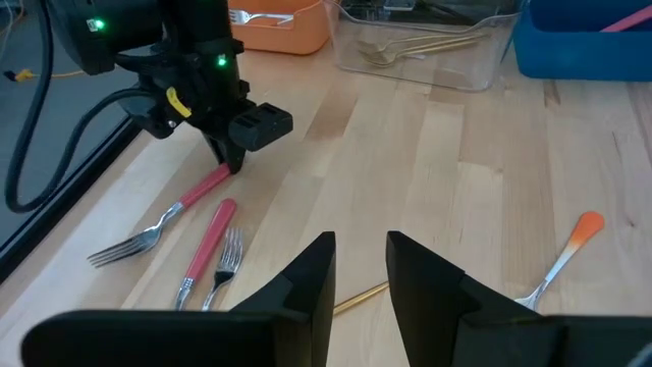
Up or down, going by the wrist camera, to point the end effector at the thin gold utensil near [356, 299]? down
how far in front of the tool tip is the thin gold utensil near [356, 299], along the approach
(in cm) 14
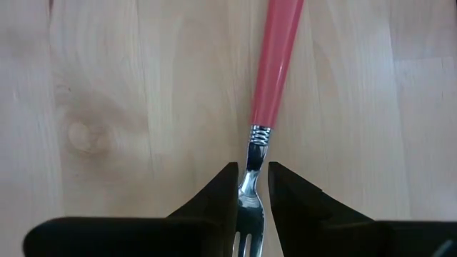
Up or down, going by the wrist camera, to point the end effector at the pink-handled fork near [268, 93]? up
how far in front of the tool tip is the pink-handled fork near [268, 93], along the approach
(in cm) 2
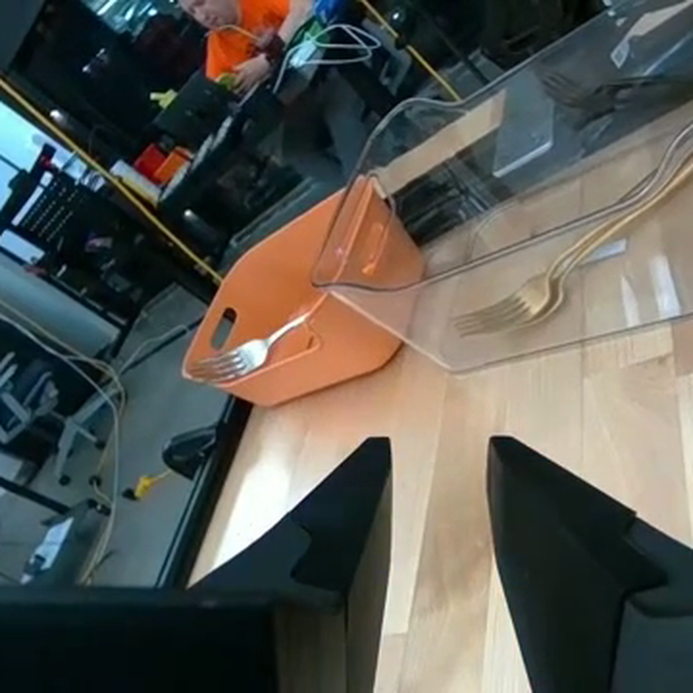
how far in front of the tool tip is the silver fork near [235, 355], along the approach
(in cm) 40
